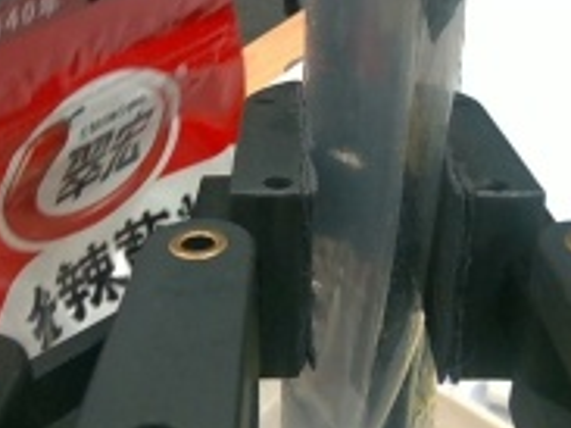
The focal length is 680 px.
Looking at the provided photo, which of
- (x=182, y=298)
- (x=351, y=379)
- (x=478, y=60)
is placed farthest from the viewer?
(x=478, y=60)

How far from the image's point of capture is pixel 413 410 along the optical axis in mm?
105

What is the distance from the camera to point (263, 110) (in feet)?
0.34

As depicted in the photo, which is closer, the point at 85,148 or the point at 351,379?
the point at 351,379

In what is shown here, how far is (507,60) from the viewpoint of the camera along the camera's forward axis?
1.719 feet

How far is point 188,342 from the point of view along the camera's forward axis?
0.06 m

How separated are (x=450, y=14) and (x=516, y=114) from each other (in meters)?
0.42

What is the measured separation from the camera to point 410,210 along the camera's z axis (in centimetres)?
8.8

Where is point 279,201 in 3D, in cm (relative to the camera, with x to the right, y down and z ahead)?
(-0.1, -0.2, 8.2)

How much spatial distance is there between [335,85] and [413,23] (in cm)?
1.2

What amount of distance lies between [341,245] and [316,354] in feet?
0.06

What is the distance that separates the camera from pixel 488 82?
506 mm

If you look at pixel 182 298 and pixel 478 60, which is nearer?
pixel 182 298

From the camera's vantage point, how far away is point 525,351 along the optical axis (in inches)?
3.28

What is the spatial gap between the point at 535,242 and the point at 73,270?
0.21 meters

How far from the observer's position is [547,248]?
0.07 metres

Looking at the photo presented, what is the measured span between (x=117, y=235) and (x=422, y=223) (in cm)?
20.0

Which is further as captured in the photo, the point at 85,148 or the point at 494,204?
the point at 85,148

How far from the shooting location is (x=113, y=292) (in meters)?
0.28

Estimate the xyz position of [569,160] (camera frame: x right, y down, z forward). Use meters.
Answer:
(0.183, -0.034, 0.427)

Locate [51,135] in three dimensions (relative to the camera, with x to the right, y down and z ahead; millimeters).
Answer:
(-75, -25, 219)

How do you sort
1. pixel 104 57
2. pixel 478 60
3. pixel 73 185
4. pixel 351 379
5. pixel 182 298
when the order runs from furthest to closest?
pixel 478 60
pixel 73 185
pixel 104 57
pixel 351 379
pixel 182 298

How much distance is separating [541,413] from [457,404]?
0.19m
